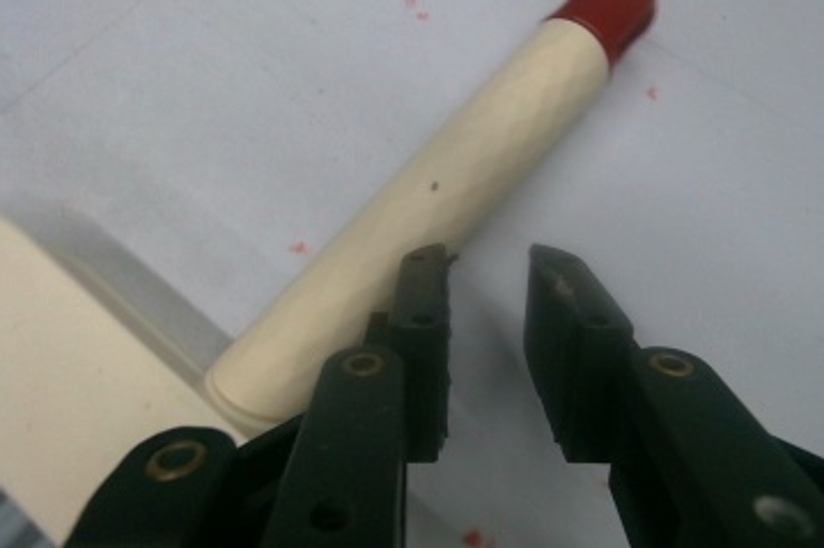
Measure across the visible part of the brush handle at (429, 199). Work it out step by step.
Actual size: about 2.2 cm
Edges: (400, 171), (466, 234)
Apparent size = sqrt((466 - 400)^2 + (234 - 171)^2) = 91 px
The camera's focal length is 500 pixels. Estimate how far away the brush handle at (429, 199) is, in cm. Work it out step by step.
Distance = focal length * actual size / apparent size = 500 * 2.2 / 91 = 12.1 cm
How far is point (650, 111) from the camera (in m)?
0.145
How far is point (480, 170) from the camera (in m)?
0.118
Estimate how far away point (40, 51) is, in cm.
13.4
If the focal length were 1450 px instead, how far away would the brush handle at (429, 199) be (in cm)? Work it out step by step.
Distance = focal length * actual size / apparent size = 1450 * 2.2 / 91 = 35.1 cm
